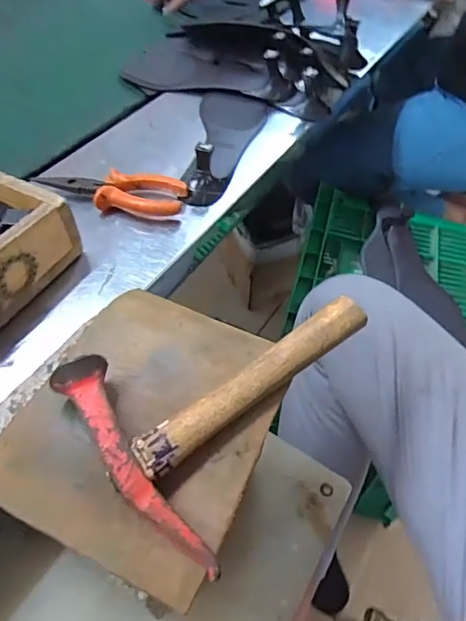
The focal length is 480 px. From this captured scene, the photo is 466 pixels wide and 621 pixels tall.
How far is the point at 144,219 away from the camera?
1.577 feet

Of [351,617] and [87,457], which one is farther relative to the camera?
[351,617]

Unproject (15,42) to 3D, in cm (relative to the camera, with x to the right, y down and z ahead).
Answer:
(-32.8, -40.7, 72.7)

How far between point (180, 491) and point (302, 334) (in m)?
0.130

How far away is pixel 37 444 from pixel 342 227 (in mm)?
651

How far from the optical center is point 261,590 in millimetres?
394

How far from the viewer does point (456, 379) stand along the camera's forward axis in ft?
1.565

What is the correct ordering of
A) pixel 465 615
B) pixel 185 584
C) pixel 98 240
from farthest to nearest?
pixel 98 240
pixel 465 615
pixel 185 584

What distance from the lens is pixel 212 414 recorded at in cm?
29.7

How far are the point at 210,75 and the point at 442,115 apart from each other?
15.80 inches

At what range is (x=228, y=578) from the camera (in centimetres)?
39.8

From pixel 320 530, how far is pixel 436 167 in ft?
2.074

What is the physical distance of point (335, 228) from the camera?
824mm

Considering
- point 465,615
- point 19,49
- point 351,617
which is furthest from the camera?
point 351,617

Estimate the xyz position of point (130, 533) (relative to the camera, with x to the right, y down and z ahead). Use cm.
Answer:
(-5.7, 12.4, 27.4)

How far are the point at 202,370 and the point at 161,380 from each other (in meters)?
0.029

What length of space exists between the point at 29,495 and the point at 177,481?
0.084m

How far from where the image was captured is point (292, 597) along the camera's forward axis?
0.390 meters

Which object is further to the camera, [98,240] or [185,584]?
[98,240]

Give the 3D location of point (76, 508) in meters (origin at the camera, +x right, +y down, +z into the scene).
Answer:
(-0.088, 0.112, 0.279)

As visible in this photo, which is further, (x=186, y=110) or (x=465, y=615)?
(x=186, y=110)

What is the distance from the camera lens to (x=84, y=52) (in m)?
0.703

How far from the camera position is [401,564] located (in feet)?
3.144
